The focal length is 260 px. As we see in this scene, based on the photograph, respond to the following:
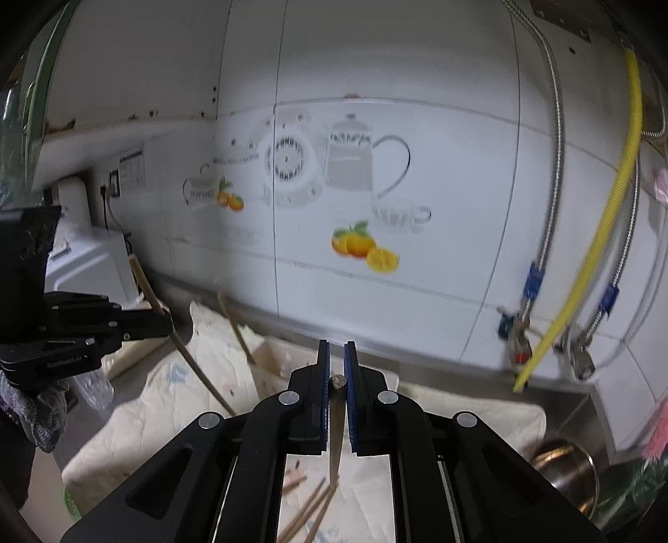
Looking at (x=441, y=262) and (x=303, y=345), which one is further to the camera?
(x=303, y=345)

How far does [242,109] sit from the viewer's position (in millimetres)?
321

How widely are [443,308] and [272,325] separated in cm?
28.9

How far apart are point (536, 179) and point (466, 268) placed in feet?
0.511

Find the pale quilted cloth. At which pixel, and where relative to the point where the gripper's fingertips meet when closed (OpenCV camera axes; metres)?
(166, 401), offset (-0.315, 0.185, 0.245)

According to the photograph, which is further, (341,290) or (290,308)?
(290,308)

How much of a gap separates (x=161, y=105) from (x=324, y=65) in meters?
0.238

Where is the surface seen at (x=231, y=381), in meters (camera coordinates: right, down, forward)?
(-0.196, 0.189, 0.445)

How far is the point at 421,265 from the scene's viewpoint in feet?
1.094

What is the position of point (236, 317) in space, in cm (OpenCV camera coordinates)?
(-18.9, 6.5, 47.7)

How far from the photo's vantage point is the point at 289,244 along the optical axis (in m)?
0.398

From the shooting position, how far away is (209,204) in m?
0.426

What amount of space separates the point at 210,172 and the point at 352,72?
11.63 inches

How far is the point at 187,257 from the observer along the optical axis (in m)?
0.517

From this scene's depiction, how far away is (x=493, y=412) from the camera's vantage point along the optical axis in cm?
33.7

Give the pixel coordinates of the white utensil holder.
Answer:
(272, 368)

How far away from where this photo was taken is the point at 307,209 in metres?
0.361

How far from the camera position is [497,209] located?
0.857 feet

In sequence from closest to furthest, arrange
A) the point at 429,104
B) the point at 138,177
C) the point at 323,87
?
the point at 429,104, the point at 323,87, the point at 138,177
